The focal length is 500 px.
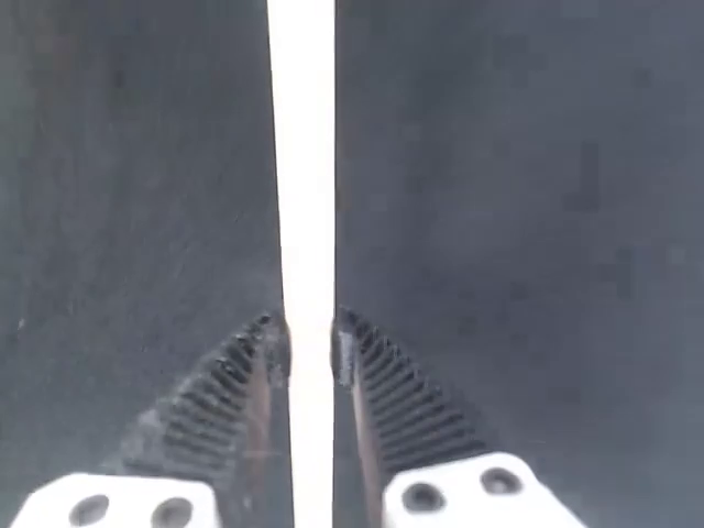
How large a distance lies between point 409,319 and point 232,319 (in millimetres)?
72

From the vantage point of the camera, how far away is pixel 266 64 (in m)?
0.182

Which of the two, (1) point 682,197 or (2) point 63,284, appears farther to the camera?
(1) point 682,197

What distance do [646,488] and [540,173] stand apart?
0.168m

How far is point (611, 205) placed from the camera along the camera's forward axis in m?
0.221

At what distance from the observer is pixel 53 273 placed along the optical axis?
177 millimetres

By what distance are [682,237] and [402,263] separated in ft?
0.445

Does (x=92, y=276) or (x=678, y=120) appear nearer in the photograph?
(x=92, y=276)

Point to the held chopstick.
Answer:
(303,131)

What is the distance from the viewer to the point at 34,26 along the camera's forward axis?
16.4 centimetres

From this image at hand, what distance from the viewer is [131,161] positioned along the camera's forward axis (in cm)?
17.7

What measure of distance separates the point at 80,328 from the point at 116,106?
3.15 inches

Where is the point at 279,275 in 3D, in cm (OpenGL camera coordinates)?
(-2.5, -0.7, -19.2)

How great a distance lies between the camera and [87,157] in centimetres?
17.4

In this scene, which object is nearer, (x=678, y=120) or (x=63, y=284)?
(x=63, y=284)

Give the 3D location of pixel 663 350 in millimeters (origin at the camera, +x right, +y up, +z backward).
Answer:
(151, -45, -238)

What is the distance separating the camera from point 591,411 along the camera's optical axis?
23.4 cm

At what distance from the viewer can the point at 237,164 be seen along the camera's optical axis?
18.5cm
